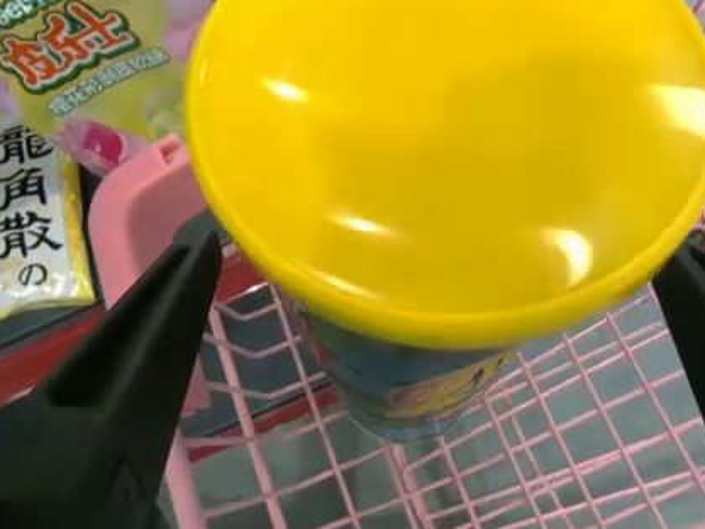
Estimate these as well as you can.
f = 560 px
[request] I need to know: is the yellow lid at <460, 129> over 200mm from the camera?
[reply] no
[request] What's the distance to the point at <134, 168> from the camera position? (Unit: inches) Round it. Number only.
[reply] 7
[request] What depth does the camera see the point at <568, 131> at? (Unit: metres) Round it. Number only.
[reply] 0.07
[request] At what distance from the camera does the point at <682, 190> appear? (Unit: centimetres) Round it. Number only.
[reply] 6
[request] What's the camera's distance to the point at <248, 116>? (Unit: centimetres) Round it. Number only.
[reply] 7
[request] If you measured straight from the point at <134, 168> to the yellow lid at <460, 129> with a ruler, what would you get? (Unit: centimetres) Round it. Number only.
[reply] 14
